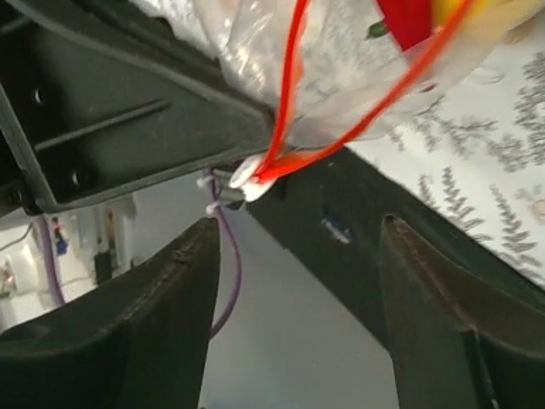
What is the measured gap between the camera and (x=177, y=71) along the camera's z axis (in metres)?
0.168

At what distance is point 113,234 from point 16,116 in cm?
79.8

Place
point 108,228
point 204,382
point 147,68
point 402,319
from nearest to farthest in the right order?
point 402,319
point 147,68
point 204,382
point 108,228

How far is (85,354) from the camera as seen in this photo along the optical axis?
2.54 inches

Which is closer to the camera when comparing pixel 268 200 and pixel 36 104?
pixel 36 104

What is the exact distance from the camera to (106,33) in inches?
6.71

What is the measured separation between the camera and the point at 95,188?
7.66 inches

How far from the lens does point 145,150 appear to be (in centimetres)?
18.5

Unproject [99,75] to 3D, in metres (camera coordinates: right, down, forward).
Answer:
(-0.055, -0.041, 0.176)

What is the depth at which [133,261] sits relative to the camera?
88.8 cm

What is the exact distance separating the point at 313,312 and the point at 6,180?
0.307 metres

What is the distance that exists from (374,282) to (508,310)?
0.293 metres

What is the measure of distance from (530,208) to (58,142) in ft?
0.672

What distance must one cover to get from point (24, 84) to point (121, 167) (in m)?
0.040

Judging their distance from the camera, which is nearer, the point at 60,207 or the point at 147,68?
the point at 147,68

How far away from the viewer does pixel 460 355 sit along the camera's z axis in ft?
0.234

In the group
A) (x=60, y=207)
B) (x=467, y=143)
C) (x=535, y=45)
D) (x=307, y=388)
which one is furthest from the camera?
(x=307, y=388)

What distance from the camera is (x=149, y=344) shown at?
8.4 centimetres

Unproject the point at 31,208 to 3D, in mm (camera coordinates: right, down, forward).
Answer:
(-82, 1, 196)

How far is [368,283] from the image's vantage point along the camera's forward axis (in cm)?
38.0

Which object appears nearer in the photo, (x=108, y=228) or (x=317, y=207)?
(x=317, y=207)

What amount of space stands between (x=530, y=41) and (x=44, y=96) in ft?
0.642

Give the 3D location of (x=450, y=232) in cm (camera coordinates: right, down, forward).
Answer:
(9.8, 1.5, 30.3)
